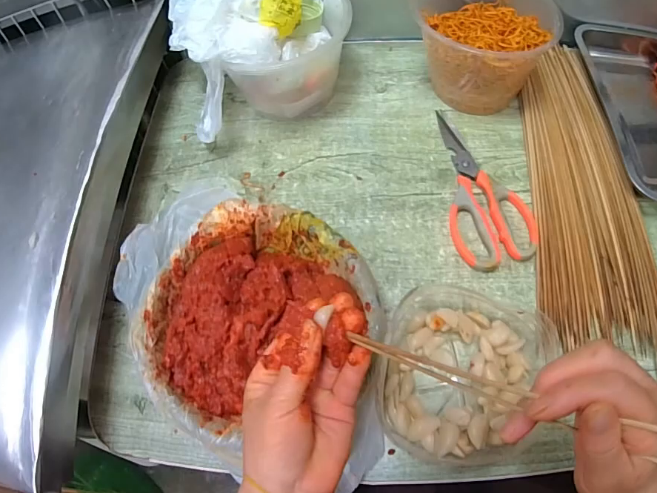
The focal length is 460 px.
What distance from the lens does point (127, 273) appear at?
1.424ft

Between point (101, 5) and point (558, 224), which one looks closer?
point (558, 224)

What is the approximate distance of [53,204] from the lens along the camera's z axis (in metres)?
0.388

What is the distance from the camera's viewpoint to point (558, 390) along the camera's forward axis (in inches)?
7.48

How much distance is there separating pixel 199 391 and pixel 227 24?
359 millimetres

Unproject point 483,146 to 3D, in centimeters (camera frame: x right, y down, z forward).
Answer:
(17.8, -11.5, 49.7)

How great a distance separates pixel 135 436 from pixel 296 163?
0.347m

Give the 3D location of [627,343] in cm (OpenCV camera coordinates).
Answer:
(30.2, 10.2, 38.4)

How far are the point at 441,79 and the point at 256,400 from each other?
0.404 meters

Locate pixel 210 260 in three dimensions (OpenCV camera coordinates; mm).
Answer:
(-107, 13, 405)

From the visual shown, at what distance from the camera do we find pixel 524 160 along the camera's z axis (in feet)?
1.595

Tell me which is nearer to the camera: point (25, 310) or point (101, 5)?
point (25, 310)

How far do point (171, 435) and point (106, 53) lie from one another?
44.0 centimetres

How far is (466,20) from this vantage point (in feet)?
1.530

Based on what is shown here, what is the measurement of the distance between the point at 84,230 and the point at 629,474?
0.466m

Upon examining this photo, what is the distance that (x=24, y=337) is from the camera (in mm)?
333

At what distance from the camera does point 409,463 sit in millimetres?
377

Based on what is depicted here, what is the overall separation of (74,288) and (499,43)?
497 mm

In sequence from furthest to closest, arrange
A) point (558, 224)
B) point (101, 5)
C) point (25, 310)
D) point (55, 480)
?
point (101, 5)
point (558, 224)
point (25, 310)
point (55, 480)

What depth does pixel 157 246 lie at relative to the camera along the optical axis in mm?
441

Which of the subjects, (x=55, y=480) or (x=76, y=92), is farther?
(x=76, y=92)

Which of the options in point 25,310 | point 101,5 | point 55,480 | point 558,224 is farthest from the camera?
point 101,5

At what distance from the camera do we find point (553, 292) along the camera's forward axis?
0.413m
